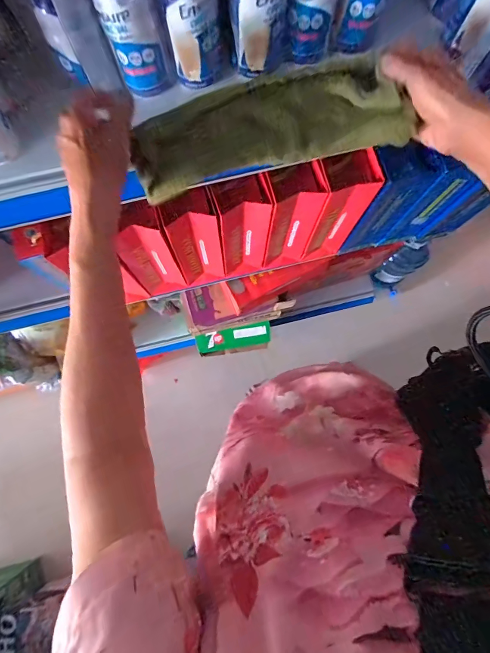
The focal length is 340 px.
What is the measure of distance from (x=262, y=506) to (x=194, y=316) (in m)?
0.64

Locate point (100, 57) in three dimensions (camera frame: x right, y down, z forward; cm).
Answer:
(-14.7, -27.4, 34.3)

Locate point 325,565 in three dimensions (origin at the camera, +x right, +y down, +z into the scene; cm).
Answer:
(4.4, 13.0, 18.2)

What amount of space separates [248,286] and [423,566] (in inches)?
25.71

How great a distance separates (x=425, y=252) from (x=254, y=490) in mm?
1087

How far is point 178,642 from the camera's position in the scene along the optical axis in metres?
0.16

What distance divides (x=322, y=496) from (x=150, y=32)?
0.44 meters

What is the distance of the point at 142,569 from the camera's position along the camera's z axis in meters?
0.19

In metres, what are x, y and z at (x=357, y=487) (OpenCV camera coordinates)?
(0.078, 0.112, 0.235)

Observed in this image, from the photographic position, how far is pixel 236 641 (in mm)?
165

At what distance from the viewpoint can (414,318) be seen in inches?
53.46

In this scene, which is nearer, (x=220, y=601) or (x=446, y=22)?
(x=220, y=601)

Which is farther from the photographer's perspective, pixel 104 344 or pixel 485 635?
pixel 104 344

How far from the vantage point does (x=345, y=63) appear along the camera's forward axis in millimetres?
323

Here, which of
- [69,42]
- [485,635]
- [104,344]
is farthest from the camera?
[69,42]

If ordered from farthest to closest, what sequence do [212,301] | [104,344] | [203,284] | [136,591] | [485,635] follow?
[212,301], [203,284], [104,344], [136,591], [485,635]

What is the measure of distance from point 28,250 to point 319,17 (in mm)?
473

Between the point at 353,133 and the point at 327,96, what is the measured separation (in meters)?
0.04

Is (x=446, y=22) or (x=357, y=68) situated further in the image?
(x=446, y=22)

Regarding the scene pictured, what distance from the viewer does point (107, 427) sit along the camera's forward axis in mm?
267

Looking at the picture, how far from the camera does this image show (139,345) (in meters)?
1.26

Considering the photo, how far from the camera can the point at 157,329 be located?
129.8 cm

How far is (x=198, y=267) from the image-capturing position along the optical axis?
2.091 feet
